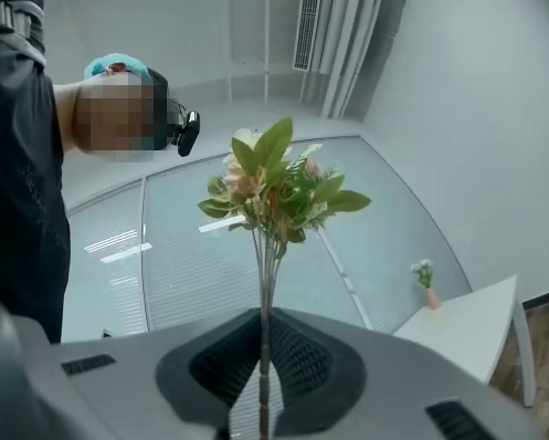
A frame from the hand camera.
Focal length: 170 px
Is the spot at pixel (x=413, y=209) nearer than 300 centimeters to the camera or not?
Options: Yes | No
Yes
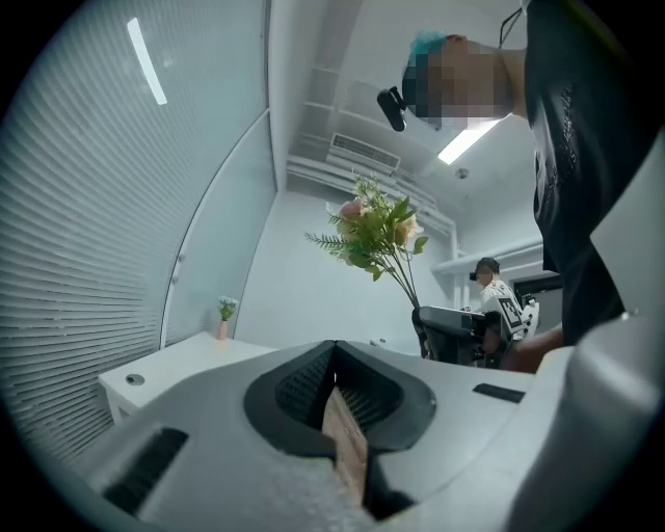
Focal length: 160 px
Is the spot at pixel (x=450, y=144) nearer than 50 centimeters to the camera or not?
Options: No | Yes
No
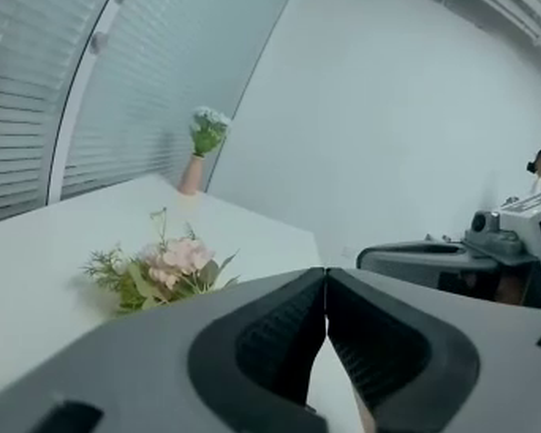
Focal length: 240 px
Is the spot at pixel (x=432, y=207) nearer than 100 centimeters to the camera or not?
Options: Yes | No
No
